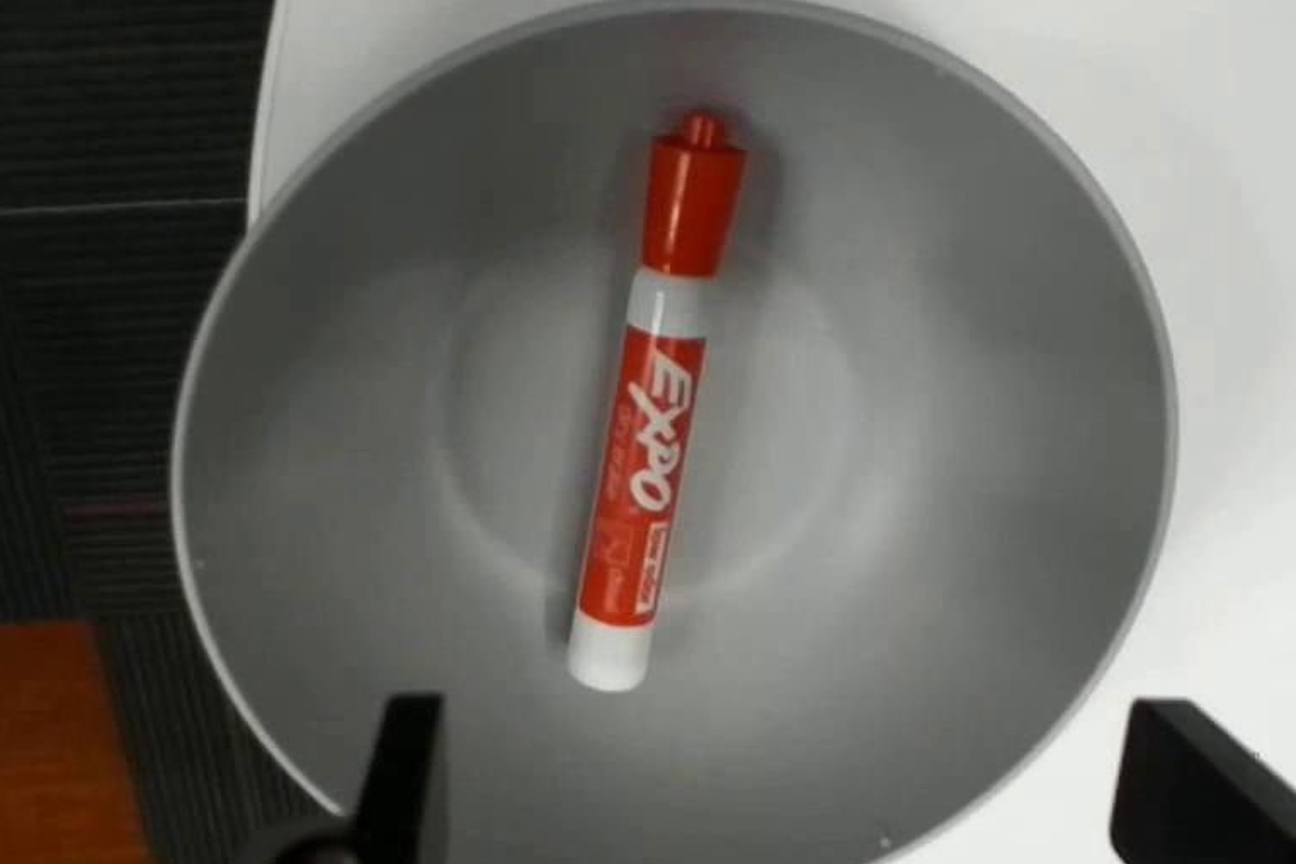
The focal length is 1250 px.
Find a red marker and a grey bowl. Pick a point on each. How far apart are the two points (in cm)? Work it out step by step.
Red marker: pixel (645, 446), depth ≈ 25.2 cm
Grey bowl: pixel (943, 531), depth ≈ 26.3 cm
Gap across the image ≈ 6.6 cm
Depth gap = 26.3 − 25.2 = 1.1 cm
Total distance = √(gap across the image² + depth gap²) = √(6.6² + 1.1²) = 6.7 cm
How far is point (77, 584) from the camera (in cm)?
109.2
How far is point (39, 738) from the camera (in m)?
1.162
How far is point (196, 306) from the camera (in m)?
0.984
